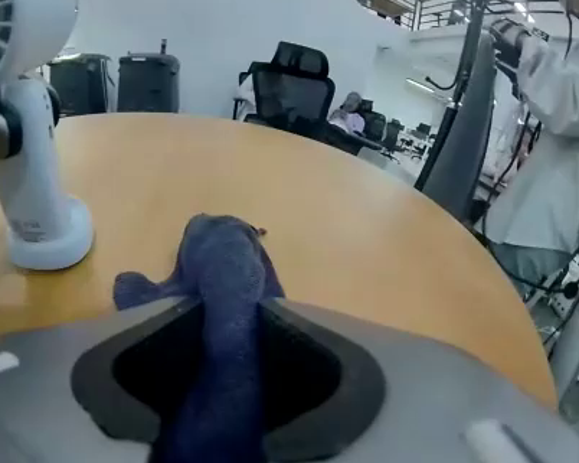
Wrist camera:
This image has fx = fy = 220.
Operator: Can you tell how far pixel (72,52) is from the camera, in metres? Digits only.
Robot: 1.039
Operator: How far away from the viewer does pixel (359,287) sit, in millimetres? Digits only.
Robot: 182
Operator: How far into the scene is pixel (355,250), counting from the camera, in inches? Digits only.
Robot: 8.7
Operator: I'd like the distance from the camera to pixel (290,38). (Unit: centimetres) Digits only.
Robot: 178.6
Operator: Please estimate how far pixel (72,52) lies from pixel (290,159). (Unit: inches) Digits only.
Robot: 112.6
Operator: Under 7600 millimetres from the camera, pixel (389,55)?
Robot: Yes.
